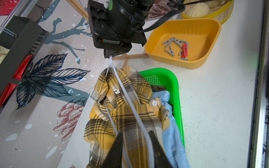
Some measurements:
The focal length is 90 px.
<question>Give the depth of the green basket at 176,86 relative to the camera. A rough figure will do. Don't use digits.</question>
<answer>ten inches</answer>
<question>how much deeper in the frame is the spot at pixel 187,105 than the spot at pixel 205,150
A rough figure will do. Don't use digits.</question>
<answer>two inches</answer>
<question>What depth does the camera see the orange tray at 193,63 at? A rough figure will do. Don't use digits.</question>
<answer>twelve inches</answer>
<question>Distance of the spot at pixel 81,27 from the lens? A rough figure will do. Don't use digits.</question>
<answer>twenty-three inches</answer>
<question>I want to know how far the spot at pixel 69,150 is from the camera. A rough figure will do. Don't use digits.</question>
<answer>twenty-two inches</answer>
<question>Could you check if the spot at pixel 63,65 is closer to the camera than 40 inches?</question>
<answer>yes</answer>
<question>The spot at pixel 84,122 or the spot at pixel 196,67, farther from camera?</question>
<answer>the spot at pixel 84,122</answer>
